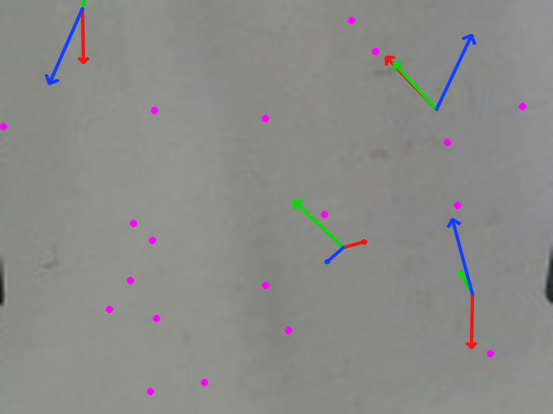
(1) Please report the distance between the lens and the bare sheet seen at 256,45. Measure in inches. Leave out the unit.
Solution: 9.4
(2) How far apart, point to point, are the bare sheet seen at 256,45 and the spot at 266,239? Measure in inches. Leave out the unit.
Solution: 2.6
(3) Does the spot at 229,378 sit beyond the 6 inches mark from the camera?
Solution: yes
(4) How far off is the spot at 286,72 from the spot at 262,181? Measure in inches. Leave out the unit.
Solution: 1.5
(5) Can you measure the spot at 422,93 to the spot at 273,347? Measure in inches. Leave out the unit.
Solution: 4.0
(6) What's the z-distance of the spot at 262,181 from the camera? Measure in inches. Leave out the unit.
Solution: 9.8
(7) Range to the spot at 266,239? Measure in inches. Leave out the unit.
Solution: 10.0
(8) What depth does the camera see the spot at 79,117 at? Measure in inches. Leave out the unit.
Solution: 9.3
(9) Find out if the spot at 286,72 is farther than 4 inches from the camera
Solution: yes
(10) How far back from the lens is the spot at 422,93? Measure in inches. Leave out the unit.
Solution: 9.8
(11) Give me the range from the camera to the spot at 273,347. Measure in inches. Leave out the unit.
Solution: 10.3
